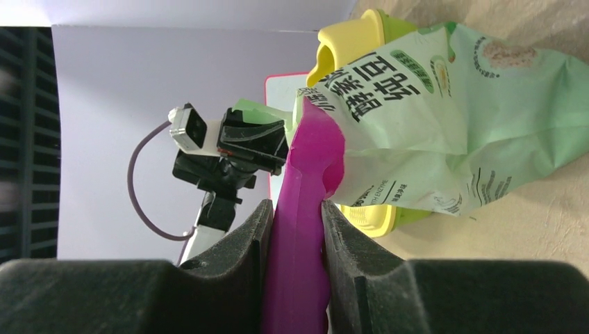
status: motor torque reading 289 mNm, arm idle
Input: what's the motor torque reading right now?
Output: the motor torque reading is 289 mNm.
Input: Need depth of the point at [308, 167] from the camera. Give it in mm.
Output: 154 mm
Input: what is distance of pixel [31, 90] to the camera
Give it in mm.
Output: 2535 mm
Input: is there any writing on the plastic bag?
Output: yes, it has dark printed characters on it.
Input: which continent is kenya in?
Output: kenya is in africa.
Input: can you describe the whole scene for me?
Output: two dark gripper fingers at the bottom hold a long magenta object in front of a crinkled light green plastic bag with printing on it. yellow plastic shows behind the bag, on a tan surface. on the left there's a pale grey area, a black and white mechanical device with a cable, and some dark slats at the edge.
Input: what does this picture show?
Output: a gripper with black fingers is holding a bright pink-purple object near a pale green plastic bag with dark printed characters, with something yellow behind it and another black and white robotic device to the left.
